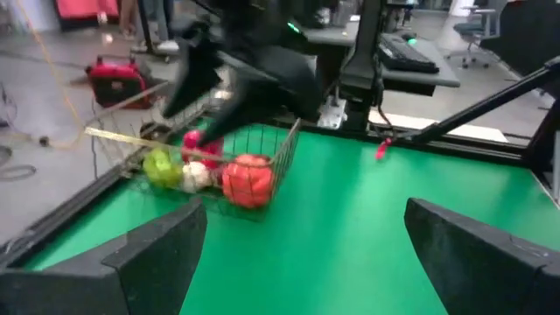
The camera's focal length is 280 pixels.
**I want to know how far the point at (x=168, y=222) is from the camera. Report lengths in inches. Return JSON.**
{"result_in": 3.2}

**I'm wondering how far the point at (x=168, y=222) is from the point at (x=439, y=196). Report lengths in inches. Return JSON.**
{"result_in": 19.9}

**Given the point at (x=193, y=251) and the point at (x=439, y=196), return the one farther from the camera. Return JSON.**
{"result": "point at (x=439, y=196)"}

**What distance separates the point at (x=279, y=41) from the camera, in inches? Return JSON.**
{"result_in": 9.7}

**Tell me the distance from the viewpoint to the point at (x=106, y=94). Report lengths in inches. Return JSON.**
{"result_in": 104.9}

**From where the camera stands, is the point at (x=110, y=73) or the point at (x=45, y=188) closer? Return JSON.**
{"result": "point at (x=45, y=188)"}

